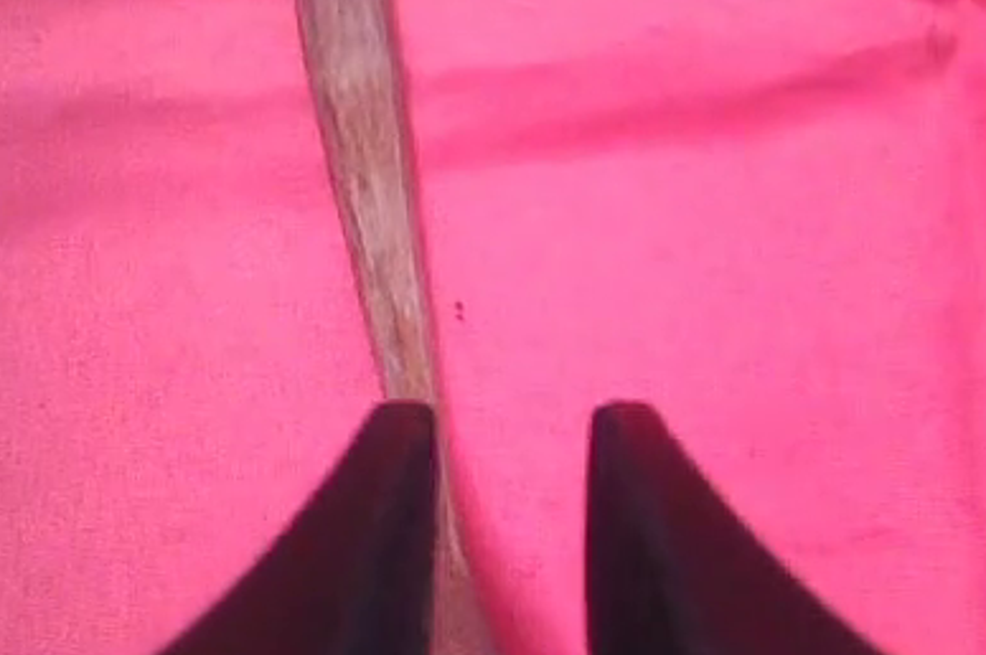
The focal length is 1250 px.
### Please estimate the fingertips' distance from the red cloth located at <862, 44>. I need it in m.
0.114

